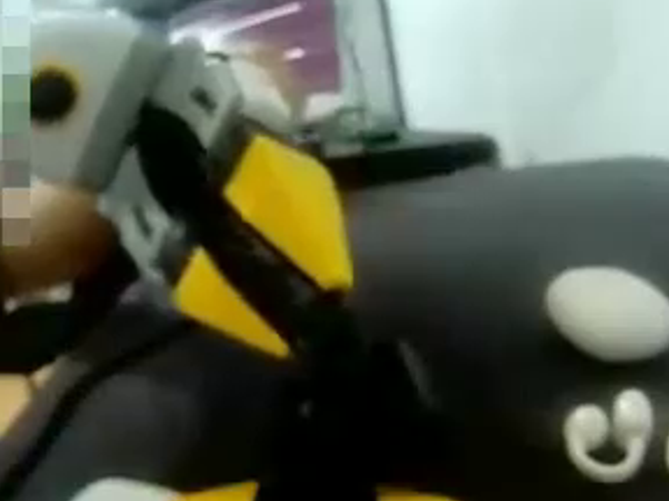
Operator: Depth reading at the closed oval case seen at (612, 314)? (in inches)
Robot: 6.5 in
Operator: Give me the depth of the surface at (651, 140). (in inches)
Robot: 26.3 in
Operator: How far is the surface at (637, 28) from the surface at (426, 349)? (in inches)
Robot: 28.2 in
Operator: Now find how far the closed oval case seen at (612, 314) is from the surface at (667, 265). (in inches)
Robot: 5.2 in
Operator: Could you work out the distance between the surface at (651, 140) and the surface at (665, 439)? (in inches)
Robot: 28.6 in
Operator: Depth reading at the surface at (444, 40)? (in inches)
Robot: 57.1 in
